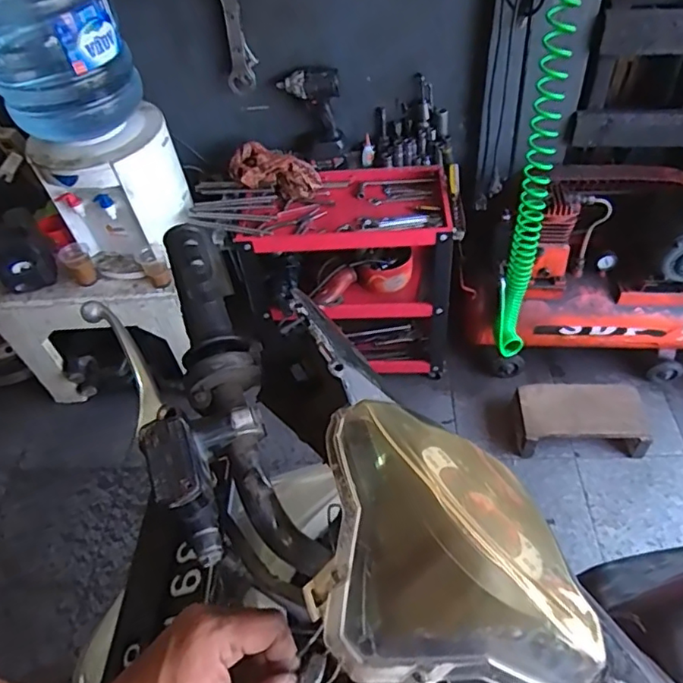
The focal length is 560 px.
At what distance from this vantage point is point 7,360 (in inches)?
63.48

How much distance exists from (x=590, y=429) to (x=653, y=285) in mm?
380

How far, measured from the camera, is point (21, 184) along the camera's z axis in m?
1.45

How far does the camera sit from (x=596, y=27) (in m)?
1.10

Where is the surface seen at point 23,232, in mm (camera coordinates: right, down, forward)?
(-713, -247, 1288)

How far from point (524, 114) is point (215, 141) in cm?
74.6

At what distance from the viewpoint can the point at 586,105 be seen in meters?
1.23

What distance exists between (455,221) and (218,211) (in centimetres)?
54.8

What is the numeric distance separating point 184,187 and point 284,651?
1.14 m

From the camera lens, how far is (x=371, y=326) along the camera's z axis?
1.59m

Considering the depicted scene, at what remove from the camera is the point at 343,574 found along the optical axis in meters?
0.33

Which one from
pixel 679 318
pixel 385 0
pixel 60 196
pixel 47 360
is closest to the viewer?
pixel 385 0

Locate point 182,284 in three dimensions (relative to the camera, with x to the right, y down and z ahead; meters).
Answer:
(-0.122, -0.044, 0.439)

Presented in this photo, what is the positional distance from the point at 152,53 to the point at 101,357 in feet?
2.48

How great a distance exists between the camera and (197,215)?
4.251ft

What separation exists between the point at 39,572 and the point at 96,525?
146mm

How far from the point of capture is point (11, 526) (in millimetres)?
1423

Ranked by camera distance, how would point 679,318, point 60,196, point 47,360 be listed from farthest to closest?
point 47,360, point 679,318, point 60,196

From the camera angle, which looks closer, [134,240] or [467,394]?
[134,240]

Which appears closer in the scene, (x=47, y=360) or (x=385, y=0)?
(x=385, y=0)

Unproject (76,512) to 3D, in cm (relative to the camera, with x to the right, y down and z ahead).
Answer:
(-64.7, 41.6, 143.7)

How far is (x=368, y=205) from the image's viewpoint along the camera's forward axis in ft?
4.34
